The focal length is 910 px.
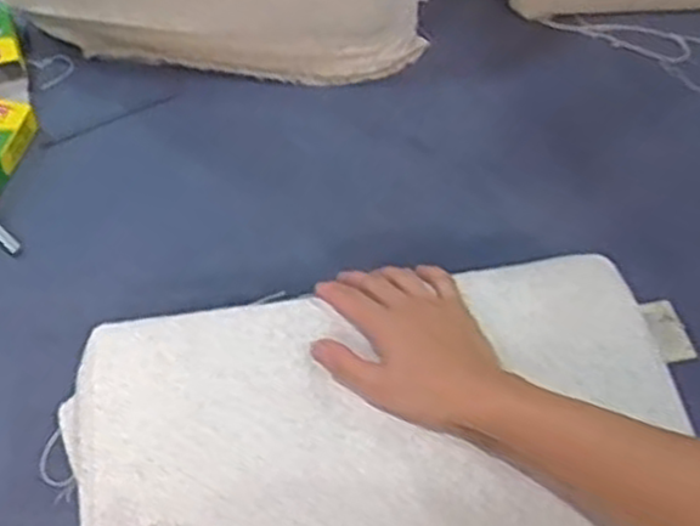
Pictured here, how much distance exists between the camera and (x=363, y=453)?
2.227 ft

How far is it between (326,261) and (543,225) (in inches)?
8.74

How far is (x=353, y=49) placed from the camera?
1046 millimetres

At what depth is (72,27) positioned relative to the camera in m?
1.057

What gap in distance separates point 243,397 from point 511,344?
0.708 ft

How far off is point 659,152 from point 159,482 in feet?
2.057

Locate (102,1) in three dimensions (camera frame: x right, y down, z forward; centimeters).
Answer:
(-27.2, -28.8, 98.0)

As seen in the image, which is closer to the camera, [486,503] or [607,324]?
[486,503]

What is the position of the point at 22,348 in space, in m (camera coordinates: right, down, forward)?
(-0.308, 0.080, 0.835)

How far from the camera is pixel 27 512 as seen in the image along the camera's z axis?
2.369 ft

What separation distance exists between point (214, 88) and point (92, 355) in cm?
39.2

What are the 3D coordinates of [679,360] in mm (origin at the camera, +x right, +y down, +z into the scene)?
(291, 86, 824)

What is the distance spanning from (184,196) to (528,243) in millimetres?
350

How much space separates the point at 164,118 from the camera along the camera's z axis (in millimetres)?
984

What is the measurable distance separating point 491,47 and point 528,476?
59.0 cm

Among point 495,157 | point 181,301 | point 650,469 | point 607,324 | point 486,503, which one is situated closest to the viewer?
point 650,469

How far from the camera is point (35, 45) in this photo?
1078mm

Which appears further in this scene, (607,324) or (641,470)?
(607,324)

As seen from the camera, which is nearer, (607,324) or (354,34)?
(607,324)

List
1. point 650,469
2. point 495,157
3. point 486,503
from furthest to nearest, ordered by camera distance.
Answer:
point 495,157, point 486,503, point 650,469

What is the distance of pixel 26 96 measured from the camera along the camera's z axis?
1.017m

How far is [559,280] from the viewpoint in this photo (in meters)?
0.769

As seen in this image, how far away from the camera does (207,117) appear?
0.976 metres
